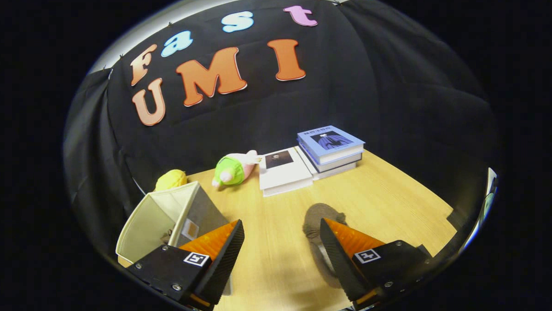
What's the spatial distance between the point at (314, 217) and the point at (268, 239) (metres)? My estimate is 0.123 meters.
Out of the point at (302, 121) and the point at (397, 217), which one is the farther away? The point at (302, 121) sits farther back.
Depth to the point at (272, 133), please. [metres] It's 0.800 meters away.
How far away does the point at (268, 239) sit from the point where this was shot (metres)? It's roughly 0.283 meters from the lens.
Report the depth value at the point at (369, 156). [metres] I'd say 0.505 meters.
